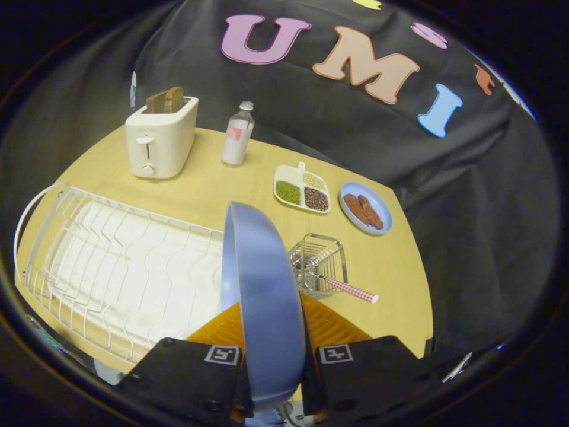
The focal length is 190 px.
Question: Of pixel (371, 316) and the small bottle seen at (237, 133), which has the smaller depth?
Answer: pixel (371, 316)

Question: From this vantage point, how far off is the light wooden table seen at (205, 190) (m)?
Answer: 0.41 m

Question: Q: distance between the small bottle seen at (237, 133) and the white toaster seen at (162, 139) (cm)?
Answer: 18 cm

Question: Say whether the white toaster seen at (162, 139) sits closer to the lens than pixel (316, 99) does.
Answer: yes

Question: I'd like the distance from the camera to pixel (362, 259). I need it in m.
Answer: 0.43 m

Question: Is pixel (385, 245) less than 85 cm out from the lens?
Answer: yes

